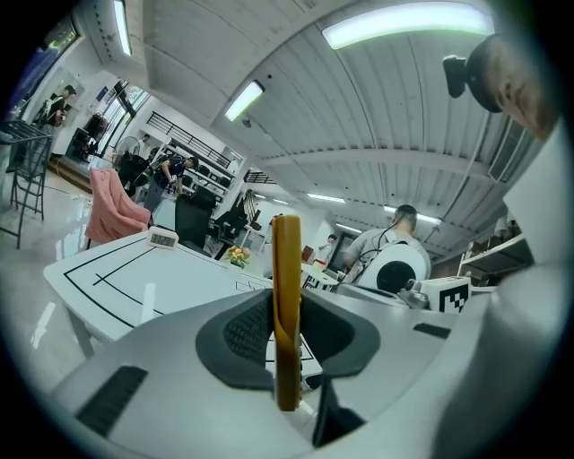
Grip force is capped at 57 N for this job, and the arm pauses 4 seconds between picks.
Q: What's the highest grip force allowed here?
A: 57 N
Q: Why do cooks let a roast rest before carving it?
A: So it keeps its juices
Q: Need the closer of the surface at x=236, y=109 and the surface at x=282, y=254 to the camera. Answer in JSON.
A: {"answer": "surface at x=282, y=254"}
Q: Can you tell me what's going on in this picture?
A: A gripper holds up a narrow yellow-brown object in a bright, busy room with white tables, chairs and several people.
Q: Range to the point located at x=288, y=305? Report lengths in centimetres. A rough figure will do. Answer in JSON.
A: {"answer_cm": 9}
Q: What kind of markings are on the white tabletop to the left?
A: It has straight black lines marked on it.
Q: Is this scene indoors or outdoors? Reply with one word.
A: Indoors
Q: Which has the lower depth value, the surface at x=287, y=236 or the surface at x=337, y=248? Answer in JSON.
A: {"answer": "surface at x=287, y=236"}
